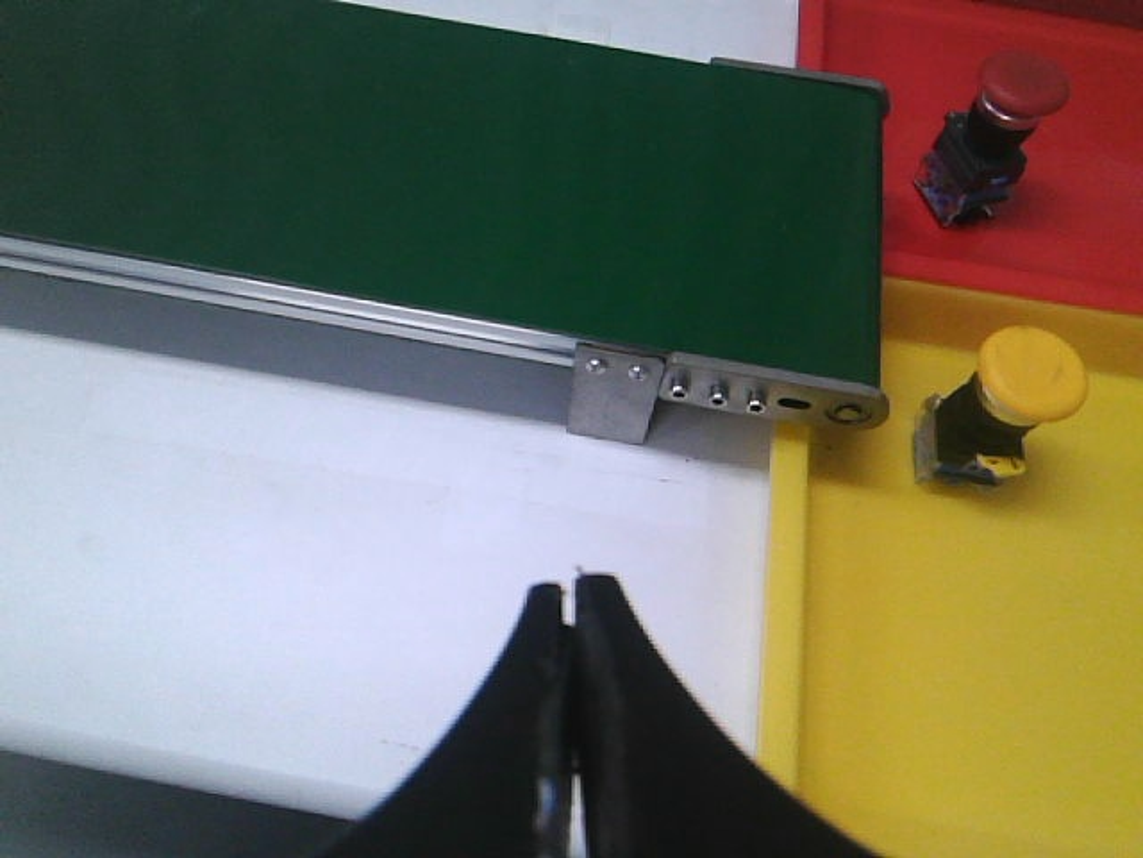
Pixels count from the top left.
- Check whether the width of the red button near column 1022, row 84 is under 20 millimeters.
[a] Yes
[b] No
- [b]
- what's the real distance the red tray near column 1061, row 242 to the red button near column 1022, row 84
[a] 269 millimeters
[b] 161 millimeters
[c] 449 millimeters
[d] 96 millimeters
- [d]
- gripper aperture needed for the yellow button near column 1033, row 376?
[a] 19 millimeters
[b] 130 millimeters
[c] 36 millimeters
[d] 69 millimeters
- [c]
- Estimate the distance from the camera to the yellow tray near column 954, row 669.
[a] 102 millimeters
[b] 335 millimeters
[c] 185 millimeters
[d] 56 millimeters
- [b]
